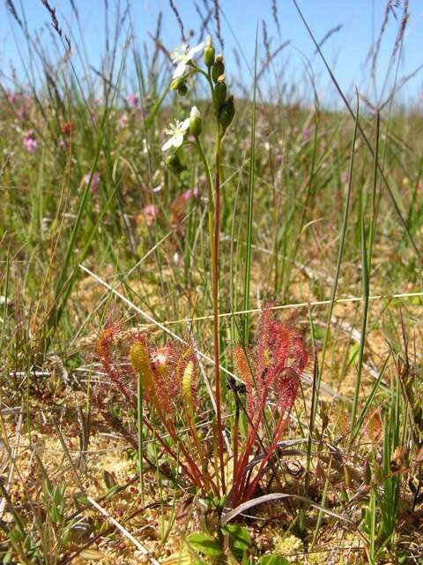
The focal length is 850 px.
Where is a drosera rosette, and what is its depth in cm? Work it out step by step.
Location: (263, 393)
Edges: (235, 506), (281, 324)
Apparent span = √((281 - 235)² + (506 - 324)²) = 188 px
Actual span ≈ 5.4 cm
Distance = focal length × actual span / apparent span = 850 × 5.4 / 188 = 24.4 cm
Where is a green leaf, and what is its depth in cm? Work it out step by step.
Location: (204, 544)
Edges: (188, 536), (222, 553)
Apparent span = √((222 - 188)² + (553 - 536)²) = 38 px
Actual span ≈ 1.1 cm
Distance = focal length × actual span / apparent span = 850 × 1.1 / 38 = 24.6 cm
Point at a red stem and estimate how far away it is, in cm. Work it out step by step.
Location: (217, 303)
Edges: (217, 133), (222, 491)
Apparent span = √((222 - 217)² + (491 - 133)²) = 358 px
Actual span ≈ 9.2 cm
Distance = focal length × actual span / apparent span = 850 × 9.2 / 358 = 21.8 cm
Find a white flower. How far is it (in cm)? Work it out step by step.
Location: (184, 57)
Edges: (174, 78), (200, 43)
Apparent span = √((200 - 174)² + (78 - 43)²) = 44 px
Actual span ≈ 1.1 cm
Distance = focal length × actual span / apparent span = 850 × 1.1 / 44 = 21.3 cm
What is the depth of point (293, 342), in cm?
24.4
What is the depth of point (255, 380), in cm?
24.5
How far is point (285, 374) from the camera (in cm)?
23.7
